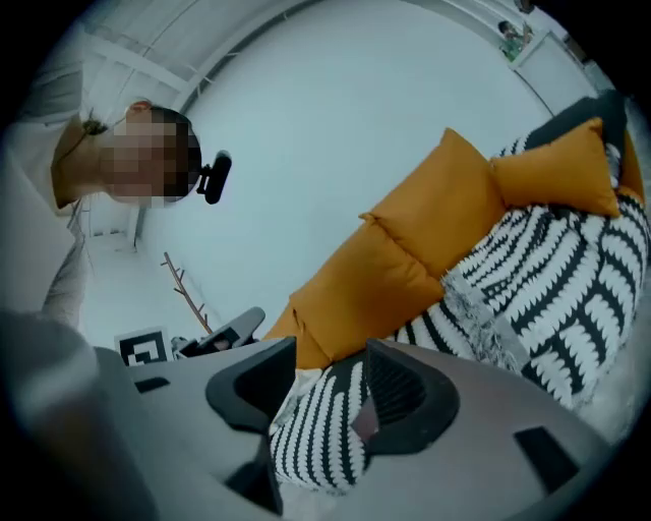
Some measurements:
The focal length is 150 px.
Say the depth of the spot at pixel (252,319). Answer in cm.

19.4 cm

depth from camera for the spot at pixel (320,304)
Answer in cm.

56.2 cm

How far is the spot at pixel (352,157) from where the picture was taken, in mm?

605 mm

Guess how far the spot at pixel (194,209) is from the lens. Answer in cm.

82.0 cm

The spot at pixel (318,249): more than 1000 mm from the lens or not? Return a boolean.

false

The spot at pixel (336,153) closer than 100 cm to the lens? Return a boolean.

true

